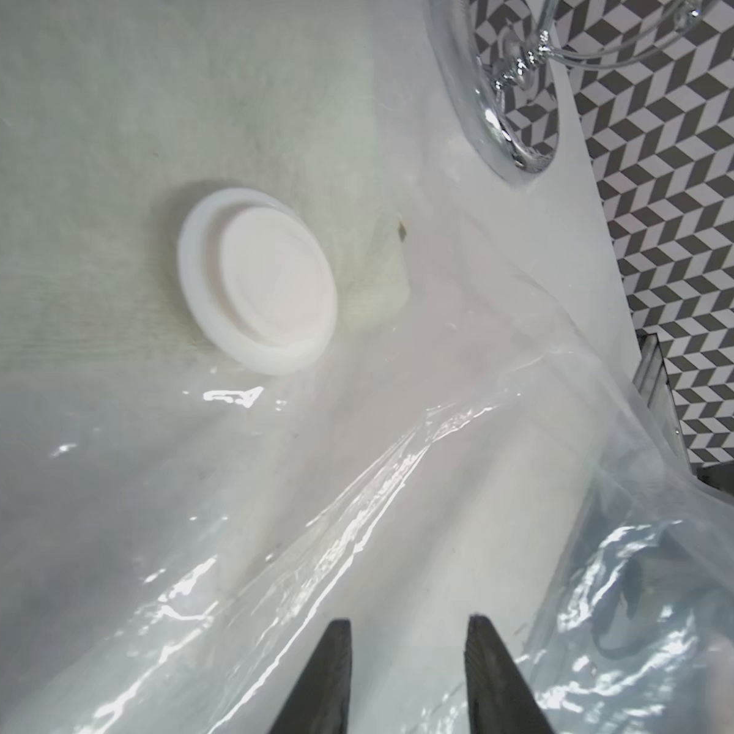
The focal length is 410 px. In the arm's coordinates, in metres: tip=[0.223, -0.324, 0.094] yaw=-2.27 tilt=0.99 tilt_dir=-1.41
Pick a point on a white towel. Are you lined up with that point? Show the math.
White towel: pixel (5, 144)
Going straight down, the gripper lands at: (236, 570)
Gap right in the picture ≈ -0.077 m
Gap up in the picture ≈ 0.100 m
Picture right, in the arm's axes = (cos(yaw), sin(yaw)) = (cos(-2.27), sin(-2.27)) = (-0.644, -0.765)
Picture up, in the arm's axes = (-sin(yaw), cos(yaw)) = (0.765, -0.644)
Move = gap right * picture right + gap up * picture up = -0.077 * (-0.644, -0.765) + 0.100 * (0.765, -0.644) = (0.126, -0.005) m
Goal = tip + move = (0.223, -0.324) + (0.126, -0.005) = (0.349, -0.329) m
Distance to move = sqrt(0.126^2 + (-0.005)^2) = 0.126 m
Lined up (within 0.02 m)? 0.126 >= 0.02, so no
